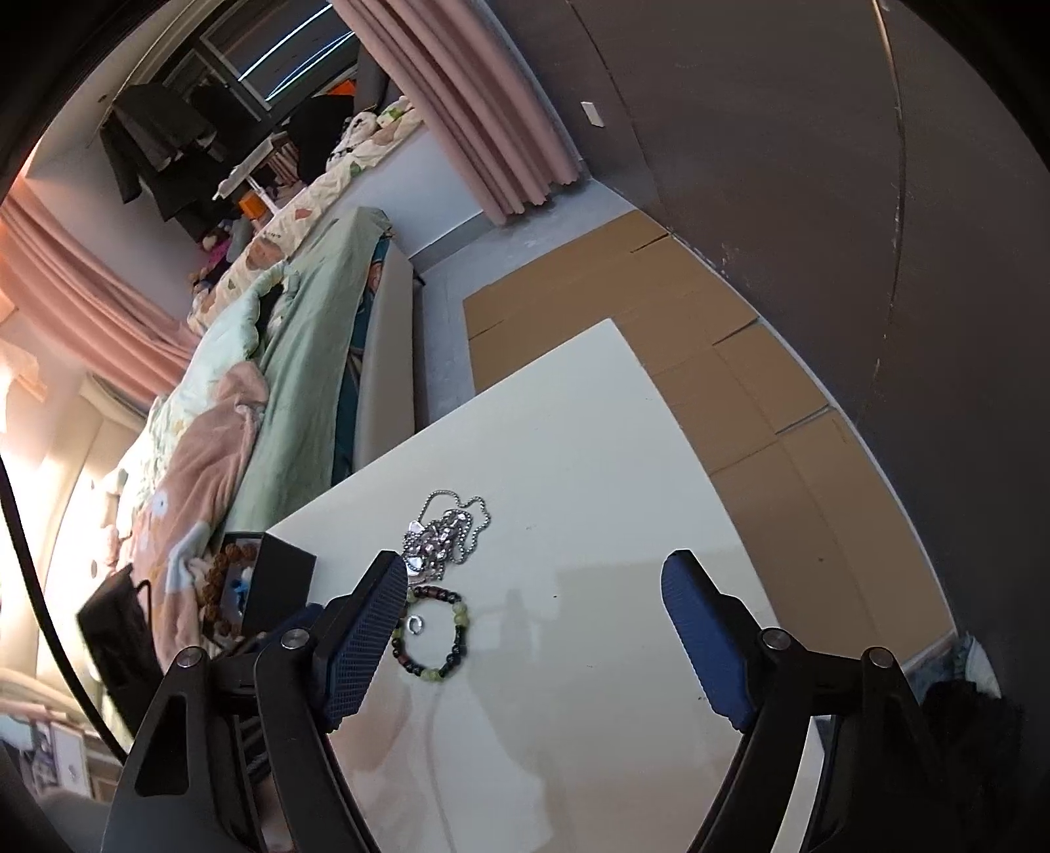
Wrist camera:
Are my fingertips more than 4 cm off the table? yes
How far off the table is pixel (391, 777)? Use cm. 0.0 cm
